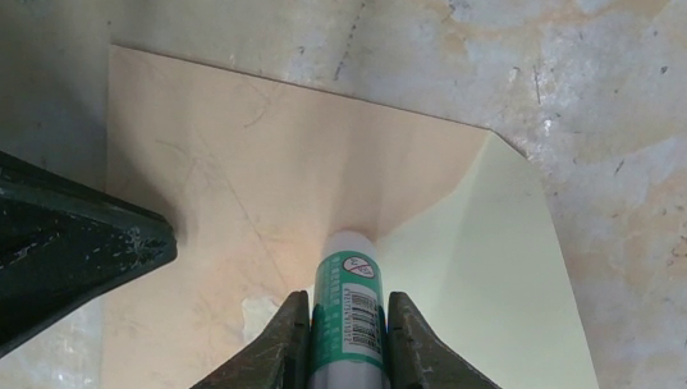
Is the envelope at pixel x=248, y=160 less than 20 in out from the lens? Yes
Does the camera see the letter at pixel x=491, y=275 at a greater distance than point x=136, y=365? No
point x=415, y=181 vs point x=147, y=355, which is further away Point x=147, y=355
In this picture, how far from the camera is point x=164, y=191? 7.0 in
Is point x=5, y=197 further back in the scene than point x=133, y=353? No
What is the depth value of point x=310, y=260? 7.1 in
how far is it the envelope at pixel x=248, y=160 to the letter at pixel x=491, y=275 3.4 in
